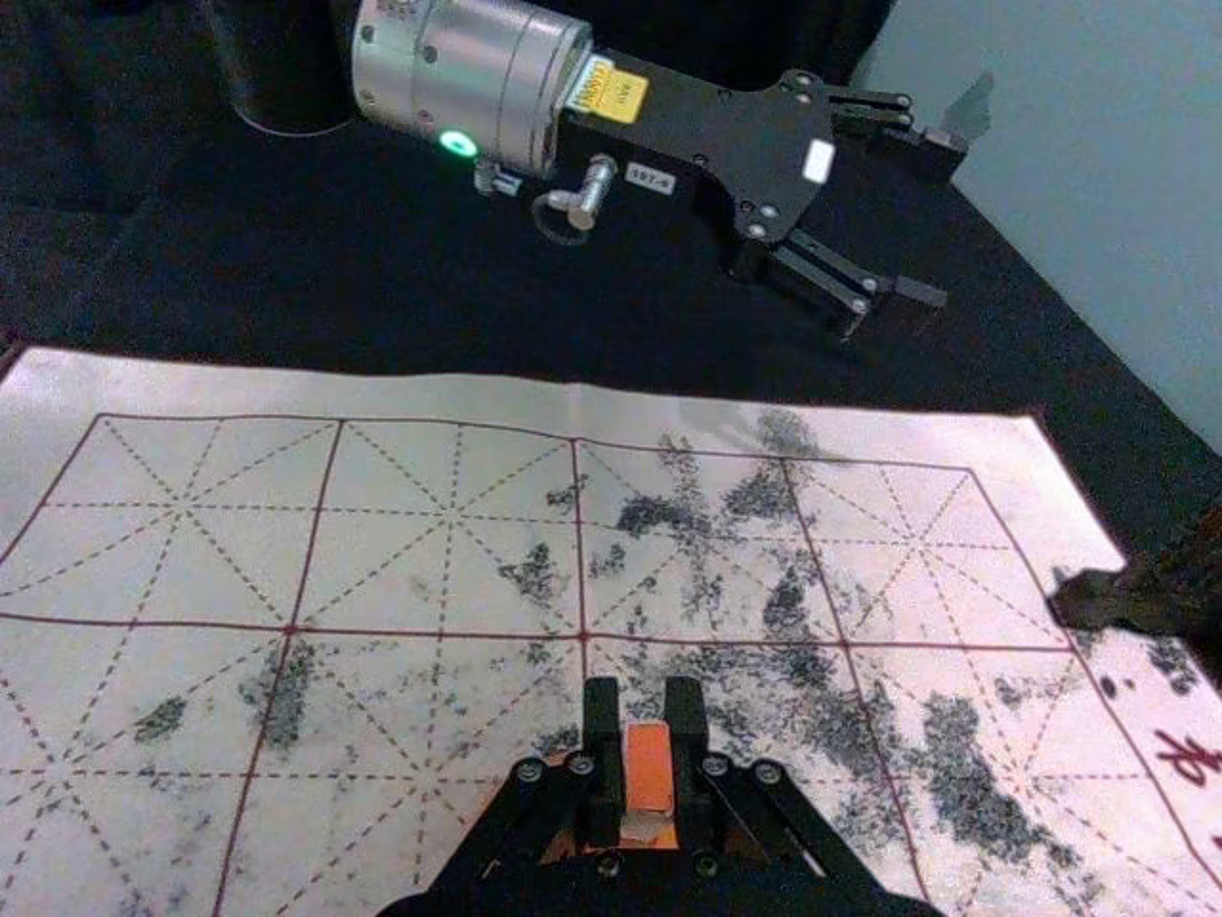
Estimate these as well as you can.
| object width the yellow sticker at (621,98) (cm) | 2.3 |
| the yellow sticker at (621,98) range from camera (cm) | 26.7 |
